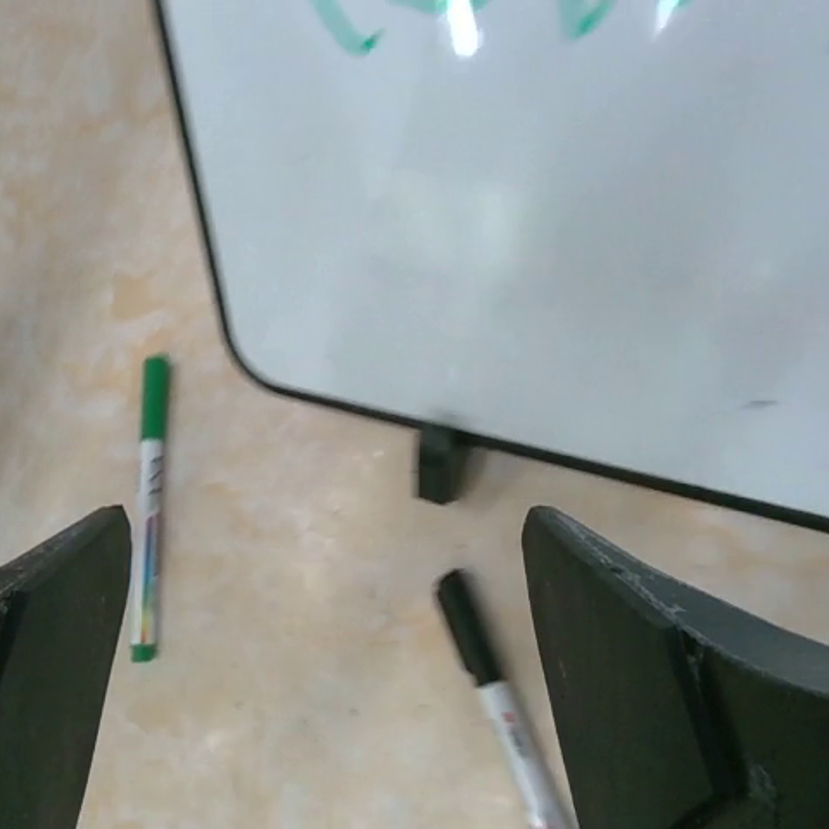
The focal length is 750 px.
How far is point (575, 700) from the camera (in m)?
0.115
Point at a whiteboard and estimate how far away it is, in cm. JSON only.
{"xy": [662, 237], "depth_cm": 20.0}
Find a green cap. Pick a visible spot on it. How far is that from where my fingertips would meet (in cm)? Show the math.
Where the fingertips would meet: pixel (329, 522), depth ~ 14.9 cm
Green cap: pixel (158, 367), depth ~ 36.4 cm
Ahead = object depth - fingertip depth = 36.4 - 14.9 = 21.5 cm
Right of the fingertips ~ -8.9 cm
Down from the fingertips ~ -4.6 cm
Distance = sqrt(ahead**2 + right**2 + down**2) = sqrt(21.5**2 + (-8.9)**2 + (-4.6)**2) = 23.7 cm
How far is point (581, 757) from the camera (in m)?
0.111
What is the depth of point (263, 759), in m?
0.299
